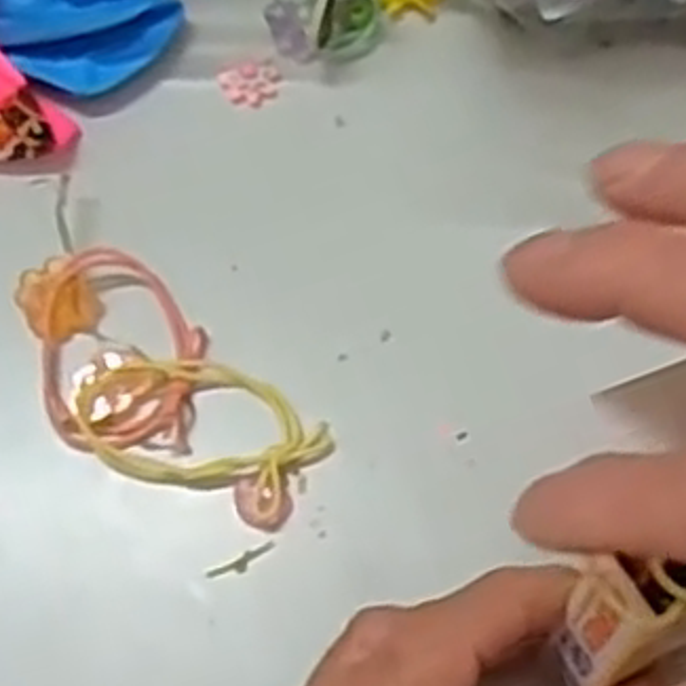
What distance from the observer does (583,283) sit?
24.2cm

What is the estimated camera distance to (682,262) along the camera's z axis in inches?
9.12

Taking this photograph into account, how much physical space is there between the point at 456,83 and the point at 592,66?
44 millimetres

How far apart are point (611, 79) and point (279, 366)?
0.464 feet

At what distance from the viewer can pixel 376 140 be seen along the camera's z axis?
0.42m

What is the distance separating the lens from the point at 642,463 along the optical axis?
0.23 metres

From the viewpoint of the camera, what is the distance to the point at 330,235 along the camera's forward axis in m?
0.41

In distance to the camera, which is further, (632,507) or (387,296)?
(387,296)

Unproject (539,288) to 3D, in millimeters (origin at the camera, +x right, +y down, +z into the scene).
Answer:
(37, -10, 249)

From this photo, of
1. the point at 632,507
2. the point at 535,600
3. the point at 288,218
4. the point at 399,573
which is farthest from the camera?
the point at 288,218

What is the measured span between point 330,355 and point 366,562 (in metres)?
0.06

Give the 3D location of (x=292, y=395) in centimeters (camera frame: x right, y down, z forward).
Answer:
(-1.5, 1.5, 38.9)

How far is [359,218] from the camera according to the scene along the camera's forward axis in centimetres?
41.0

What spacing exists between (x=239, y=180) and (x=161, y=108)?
0.04m

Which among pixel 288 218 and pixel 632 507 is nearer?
pixel 632 507

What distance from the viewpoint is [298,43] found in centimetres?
42.6

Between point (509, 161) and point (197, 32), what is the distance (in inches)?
4.26

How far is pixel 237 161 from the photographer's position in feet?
1.37

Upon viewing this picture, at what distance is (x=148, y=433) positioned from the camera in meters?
0.38

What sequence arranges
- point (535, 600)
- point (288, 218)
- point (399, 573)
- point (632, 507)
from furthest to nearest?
1. point (288, 218)
2. point (399, 573)
3. point (535, 600)
4. point (632, 507)

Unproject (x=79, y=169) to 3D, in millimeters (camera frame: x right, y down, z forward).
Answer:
(-80, -53, 414)
